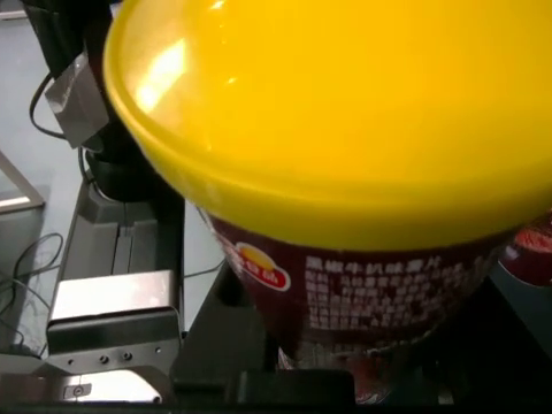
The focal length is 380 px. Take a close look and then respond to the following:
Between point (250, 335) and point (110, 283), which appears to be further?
point (110, 283)

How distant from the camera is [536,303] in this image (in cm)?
27.7

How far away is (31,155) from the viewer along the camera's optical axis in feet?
6.42

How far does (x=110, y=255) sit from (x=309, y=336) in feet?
1.60

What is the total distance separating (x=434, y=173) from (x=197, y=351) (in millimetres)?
61

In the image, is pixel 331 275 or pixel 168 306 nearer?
pixel 331 275

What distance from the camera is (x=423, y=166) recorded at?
38 mm

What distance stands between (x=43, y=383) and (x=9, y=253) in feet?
4.77

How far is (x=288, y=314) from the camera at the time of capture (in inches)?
2.55

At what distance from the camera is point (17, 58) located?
253.8 cm

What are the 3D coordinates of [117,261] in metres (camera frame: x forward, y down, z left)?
(0.499, 0.070, 0.199)

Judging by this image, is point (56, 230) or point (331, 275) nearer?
point (331, 275)

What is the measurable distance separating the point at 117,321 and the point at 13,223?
1.55 metres

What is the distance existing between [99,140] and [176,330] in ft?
0.78

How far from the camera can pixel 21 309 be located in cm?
144.9

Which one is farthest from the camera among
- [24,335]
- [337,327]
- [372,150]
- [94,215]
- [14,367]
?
[24,335]

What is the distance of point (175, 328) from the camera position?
46.6 centimetres

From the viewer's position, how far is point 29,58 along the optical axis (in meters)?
2.53

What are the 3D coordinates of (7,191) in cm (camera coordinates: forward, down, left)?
(178.2, -6.9, 118.3)

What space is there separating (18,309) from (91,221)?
1.19 m

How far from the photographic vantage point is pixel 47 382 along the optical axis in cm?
41.0

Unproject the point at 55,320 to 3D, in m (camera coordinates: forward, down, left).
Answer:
(0.448, 0.128, 0.246)

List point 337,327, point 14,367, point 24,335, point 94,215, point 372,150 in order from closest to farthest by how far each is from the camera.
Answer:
point 372,150
point 337,327
point 14,367
point 94,215
point 24,335
